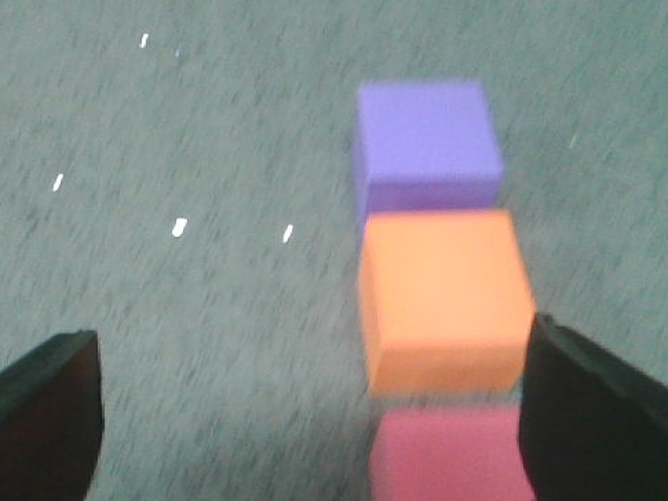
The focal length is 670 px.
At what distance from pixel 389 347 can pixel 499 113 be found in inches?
7.87

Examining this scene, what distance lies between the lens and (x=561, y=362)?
0.10 m

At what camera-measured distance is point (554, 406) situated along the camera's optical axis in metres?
0.10

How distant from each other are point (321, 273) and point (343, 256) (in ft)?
0.05

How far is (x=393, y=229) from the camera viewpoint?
28.6cm

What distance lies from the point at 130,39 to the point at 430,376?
290mm

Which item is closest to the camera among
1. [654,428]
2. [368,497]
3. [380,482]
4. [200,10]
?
[654,428]

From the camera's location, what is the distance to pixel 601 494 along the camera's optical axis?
0.297 ft

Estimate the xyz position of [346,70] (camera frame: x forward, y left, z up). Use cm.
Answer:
(41.7, -0.8, 11.2)

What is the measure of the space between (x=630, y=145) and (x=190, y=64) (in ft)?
0.87

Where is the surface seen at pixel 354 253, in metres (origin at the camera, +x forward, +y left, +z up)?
(0.348, -0.011, -0.002)

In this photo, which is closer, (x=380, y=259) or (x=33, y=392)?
(x=33, y=392)

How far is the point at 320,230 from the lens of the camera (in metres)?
0.35

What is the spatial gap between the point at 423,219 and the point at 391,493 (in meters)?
0.11

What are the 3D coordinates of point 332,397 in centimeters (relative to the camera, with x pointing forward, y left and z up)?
(30.8, 0.1, -6.6)

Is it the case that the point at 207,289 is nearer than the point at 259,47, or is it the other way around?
the point at 207,289

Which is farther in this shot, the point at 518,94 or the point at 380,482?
the point at 518,94

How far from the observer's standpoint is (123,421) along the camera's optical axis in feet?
0.98

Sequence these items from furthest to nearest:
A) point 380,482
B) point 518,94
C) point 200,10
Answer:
1. point 200,10
2. point 518,94
3. point 380,482

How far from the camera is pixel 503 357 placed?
0.27 metres

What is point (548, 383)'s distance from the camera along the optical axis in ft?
0.34

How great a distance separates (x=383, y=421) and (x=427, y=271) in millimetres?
64

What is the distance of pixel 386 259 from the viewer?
0.28 m
